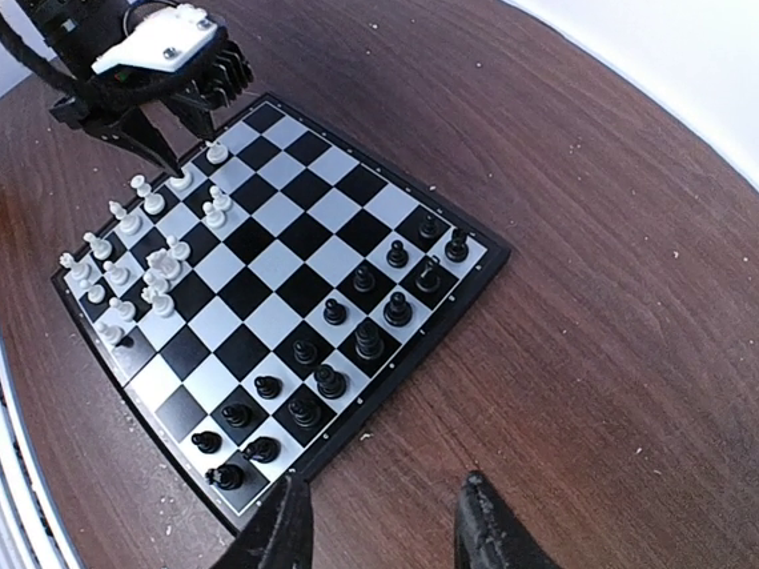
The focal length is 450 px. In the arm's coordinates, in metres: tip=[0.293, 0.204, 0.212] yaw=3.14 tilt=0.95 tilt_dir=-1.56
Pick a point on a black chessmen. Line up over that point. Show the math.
Black chessmen: pixel (398, 309)
Going straight down, the gripper lands at: (391, 493)
Gap right in the picture: about 0.009 m
Gap up in the picture: about 0.118 m
Picture right, in the arm's axes = (cos(yaw), sin(yaw)) = (cos(3.14), sin(3.14)) = (-1.000, 0.002)
Picture up, in the arm's axes = (-sin(yaw), cos(yaw)) = (-0.002, -1.000)
Move = gap right * picture right + gap up * picture up = 0.009 * (-1.000, 0.002) + 0.118 * (-0.002, -1.000) = (-0.009, -0.118) m
Target = tip + move = (0.293, 0.204) + (-0.009, -0.118) = (0.284, 0.086) m
Length of the move = sqrt((-0.009)^2 + (-0.118)^2) = 0.118 m
Lined up before moving (within 0.02 m)? 0.118 >= 0.02, so no
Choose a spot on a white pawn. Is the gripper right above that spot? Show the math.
White pawn: pixel (215, 219)
Going straight down, the gripper lands at: (391, 493)
Gap right in the picture: about -0.137 m
Gap up in the picture: about 0.204 m
Picture right, in the arm's axes = (cos(yaw), sin(yaw)) = (cos(3.14), sin(3.14)) = (-1.000, 0.002)
Picture up, in the arm's axes = (-sin(yaw), cos(yaw)) = (-0.002, -1.000)
Move = gap right * picture right + gap up * picture up = -0.137 * (-1.000, 0.002) + 0.204 * (-0.002, -1.000) = (0.137, -0.204) m
Target = tip + move = (0.293, 0.204) + (0.137, -0.204) = (0.430, 0.000) m
Length of the move = sqrt(0.137^2 + (-0.204)^2) = 0.246 m
Lined up (within 0.02 m)? 0.246 >= 0.02, so no
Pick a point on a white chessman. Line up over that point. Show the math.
White chessman: pixel (152, 200)
Going straight down, the gripper lands at: (391, 493)
Gap right in the picture: about -0.200 m
Gap up in the picture: about 0.224 m
Picture right, in the arm's axes = (cos(yaw), sin(yaw)) = (cos(3.14), sin(3.14)) = (-1.000, 0.002)
Picture up, in the arm's axes = (-sin(yaw), cos(yaw)) = (-0.002, -1.000)
Move = gap right * picture right + gap up * picture up = -0.200 * (-1.000, 0.002) + 0.224 * (-0.002, -1.000) = (0.200, -0.224) m
Target = tip + move = (0.293, 0.204) + (0.200, -0.224) = (0.493, -0.020) m
Length of the move = sqrt(0.200^2 + (-0.224)^2) = 0.300 m
Lined up before moving (within 0.02 m)? 0.300 >= 0.02, so no
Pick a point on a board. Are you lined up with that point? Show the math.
Board: pixel (321, 209)
Going straight down, the gripper lands at: (391, 493)
Gap right in the picture: about -0.048 m
Gap up in the picture: about 0.208 m
Picture right, in the arm's axes = (cos(yaw), sin(yaw)) = (cos(3.14), sin(3.14)) = (-1.000, 0.002)
Picture up, in the arm's axes = (-sin(yaw), cos(yaw)) = (-0.002, -1.000)
Move = gap right * picture right + gap up * picture up = -0.048 * (-1.000, 0.002) + 0.208 * (-0.002, -1.000) = (0.048, -0.208) m
Target = tip + move = (0.293, 0.204) + (0.048, -0.208) = (0.341, -0.004) m
Length of the move = sqrt(0.048^2 + (-0.208)^2) = 0.213 m
Lined up (within 0.02 m)? 0.213 >= 0.02, so no
